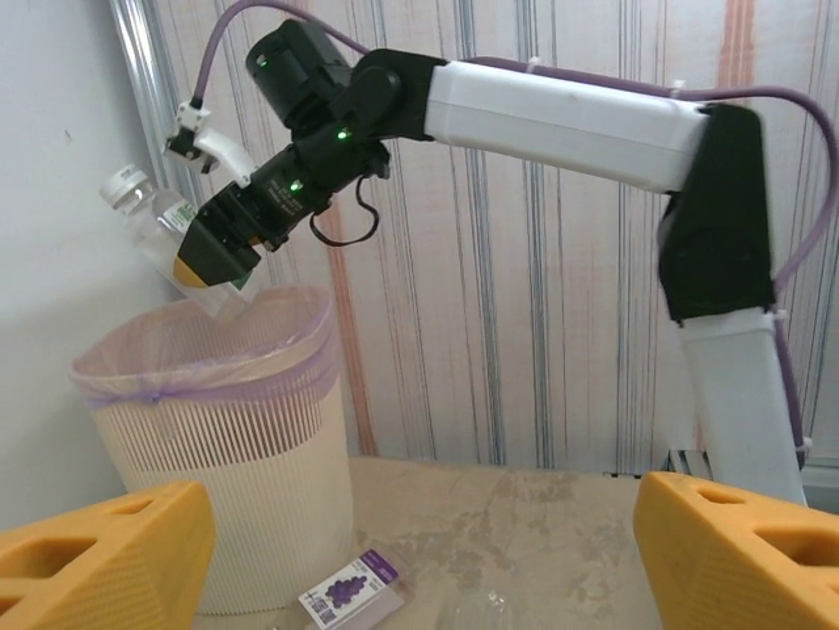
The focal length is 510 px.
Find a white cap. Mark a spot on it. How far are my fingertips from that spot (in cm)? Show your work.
Where the fingertips would meet: pixel (418, 498), depth ≈ 9.4 cm
White cap: pixel (129, 177), depth ≈ 43.4 cm
Ahead = object depth - fingertip depth = 43.4 - 9.4 = 34.0 cm
Right of the fingertips ≈ -24.5 cm
Down from the fingertips ≈ -14.9 cm
Distance = sqrt(ahead^2 + right^2 + down^2) = sqrt(34.0^2 + (-24.5)^2 + (-14.9)^2) = 44.5 cm
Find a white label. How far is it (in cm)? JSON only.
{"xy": [181, 213], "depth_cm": 45.1}
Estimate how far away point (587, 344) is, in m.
0.715
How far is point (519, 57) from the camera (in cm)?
62.0
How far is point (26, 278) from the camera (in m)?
0.655
